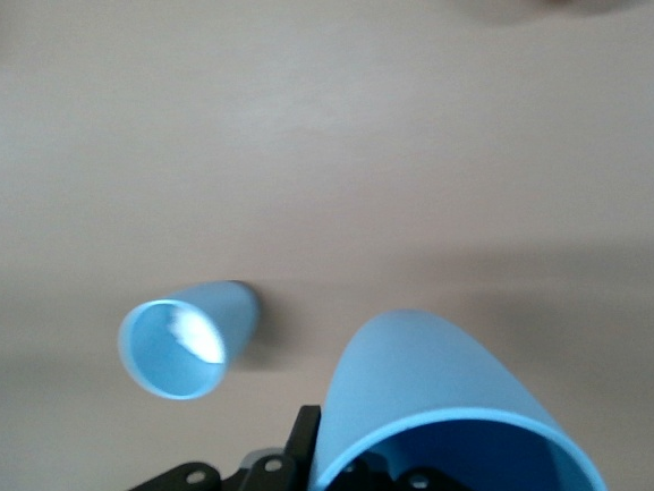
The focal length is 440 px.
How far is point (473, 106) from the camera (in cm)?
35.0
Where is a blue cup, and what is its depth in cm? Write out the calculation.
Location: (181, 339)
Edge pixels: (124, 365), (257, 321)
Size in the image = √((257 - 124)² + (365 - 321)²) = 140 px
Physical size ≈ 11.3 cm
Depth = focal length · physical size / size in the image = 440 · 11.3 / 140 = 35.5 cm
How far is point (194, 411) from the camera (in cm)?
45.5
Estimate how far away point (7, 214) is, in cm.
42.6
